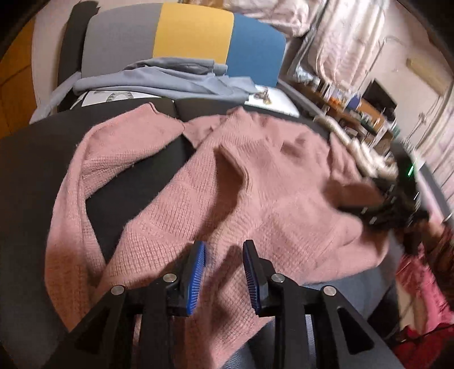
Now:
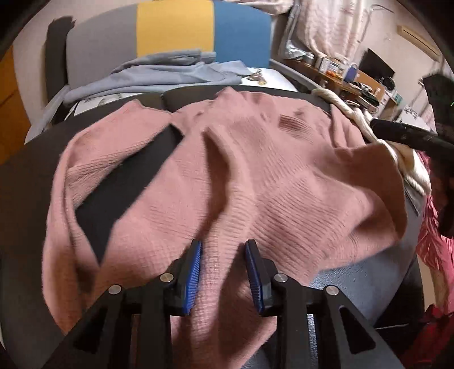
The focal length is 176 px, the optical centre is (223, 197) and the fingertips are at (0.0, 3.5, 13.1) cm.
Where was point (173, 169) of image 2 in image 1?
[185, 179]
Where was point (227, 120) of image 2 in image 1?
[237, 140]
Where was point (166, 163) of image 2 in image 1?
[179, 172]
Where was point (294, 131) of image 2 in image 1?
[295, 157]
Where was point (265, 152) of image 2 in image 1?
[268, 173]
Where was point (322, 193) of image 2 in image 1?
[315, 214]
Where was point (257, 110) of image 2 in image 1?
[264, 134]
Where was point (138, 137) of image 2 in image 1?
[151, 142]
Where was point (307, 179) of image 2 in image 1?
[303, 201]
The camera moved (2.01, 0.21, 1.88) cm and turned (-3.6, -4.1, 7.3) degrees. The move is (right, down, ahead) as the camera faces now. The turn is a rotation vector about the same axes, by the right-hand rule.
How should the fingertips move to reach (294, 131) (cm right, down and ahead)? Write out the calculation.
Match in image 1: (295, 157)
Lens distortion: too large to triangulate
Estimated depth ≈ 21.0 cm
Right of the camera ≈ 9.4 cm
Down from the camera ≈ -8.9 cm
From the fingertips = (right, down, depth) - fingertips = (9.4, -8.9, 21.0) - (0.0, 3.5, 13.1) = (9.4, -12.4, 7.9) cm
Between the fingers? no
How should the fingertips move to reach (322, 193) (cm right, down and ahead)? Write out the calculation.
Match in image 1: (315, 214)
Lens distortion: significant, but it mostly cancels in the depth
Without the rotation = (315, 214) rotated by (3.6, 4.1, -7.3) degrees = (332, 190)
Parallax in x = 332 - 322 = 10 px
Pixels from centre = 332 - 223 = 109 px
Depth = (focal length × move right - pixels from centre × move ahead) / parallax = (176 × 2.01 - 109 × 1.88) / 10 = (353.76 - 204.92) / 10 = 148.84 / 10 = 14.9 cm
Right of the camera ≈ 9.4 cm
Down from the camera ≈ -0.4 cm
From the fingertips = (right, down, depth) - fingertips = (9.4, -0.4, 14.9) - (0.0, 3.5, 13.1) = (9.4, -3.9, 1.8) cm
Between the fingers? no
